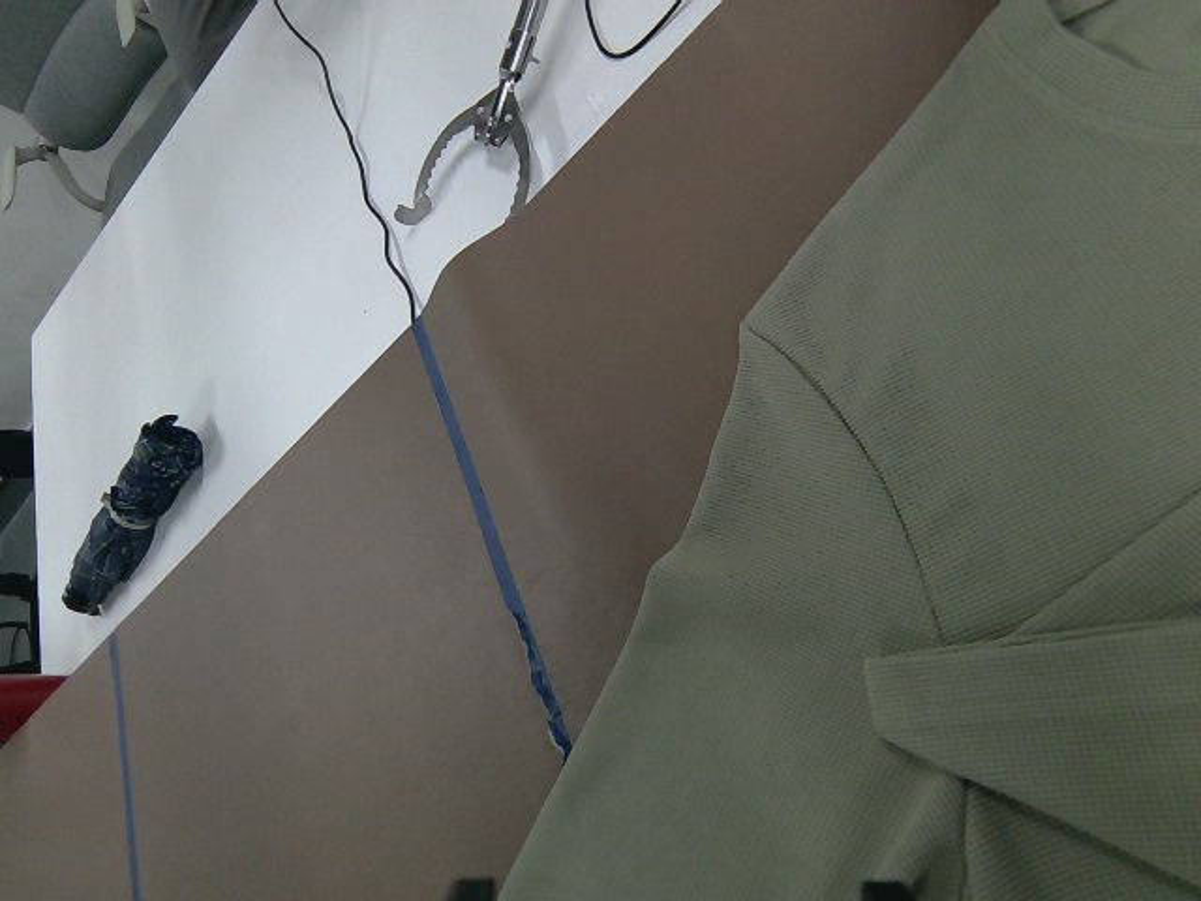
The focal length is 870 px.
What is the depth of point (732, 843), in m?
0.335
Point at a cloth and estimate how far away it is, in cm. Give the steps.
Location: (169, 451)
Opposite edges: (104, 502), (154, 531)
Apparent size = sqrt((154 - 104)**2 + (531 - 502)**2) = 58 px
Real size ~ 5.6 cm
Distance from the camera = focal length * real size / apparent size = 870 * 5.6 / 58 = 84.0 cm
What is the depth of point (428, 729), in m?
0.453
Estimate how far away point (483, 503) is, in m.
0.460
